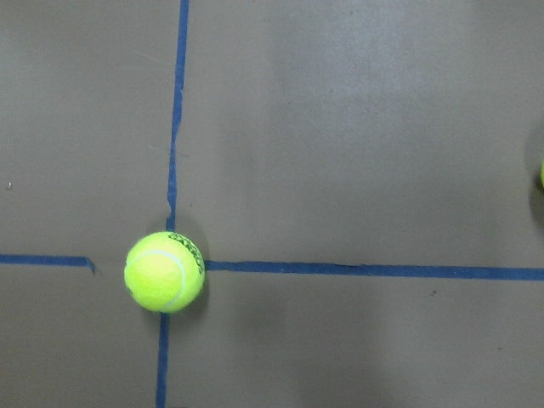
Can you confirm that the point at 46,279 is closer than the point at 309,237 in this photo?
No

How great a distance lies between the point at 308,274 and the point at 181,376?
15.5 cm

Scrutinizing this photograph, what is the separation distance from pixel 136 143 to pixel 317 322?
0.839ft

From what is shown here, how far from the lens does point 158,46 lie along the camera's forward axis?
0.419 meters

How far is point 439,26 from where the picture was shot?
362mm

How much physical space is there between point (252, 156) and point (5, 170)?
28.5cm

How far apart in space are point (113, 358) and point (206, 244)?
0.478 feet

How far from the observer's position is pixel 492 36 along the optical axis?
13.85 inches

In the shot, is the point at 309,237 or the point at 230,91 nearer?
the point at 309,237

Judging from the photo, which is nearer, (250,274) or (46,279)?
(250,274)

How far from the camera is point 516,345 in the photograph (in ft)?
1.046

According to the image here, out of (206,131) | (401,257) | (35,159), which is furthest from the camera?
(35,159)

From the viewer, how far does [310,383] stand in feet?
1.138

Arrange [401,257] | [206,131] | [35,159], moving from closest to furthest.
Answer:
1. [401,257]
2. [206,131]
3. [35,159]

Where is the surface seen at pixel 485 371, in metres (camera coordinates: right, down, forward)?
(0.174, 0.138, 0.321)

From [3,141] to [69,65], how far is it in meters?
0.115

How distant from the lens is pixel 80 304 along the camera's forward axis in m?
0.401

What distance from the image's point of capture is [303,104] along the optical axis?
1.245 ft

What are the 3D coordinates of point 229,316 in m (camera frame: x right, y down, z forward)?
(-0.040, 0.107, 0.369)

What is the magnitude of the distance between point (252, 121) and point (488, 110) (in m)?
0.214

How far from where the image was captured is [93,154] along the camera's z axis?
419mm

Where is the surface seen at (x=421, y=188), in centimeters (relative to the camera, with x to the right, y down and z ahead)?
(13.1, -1.3, 34.9)

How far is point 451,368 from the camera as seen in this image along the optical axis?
12.84 inches
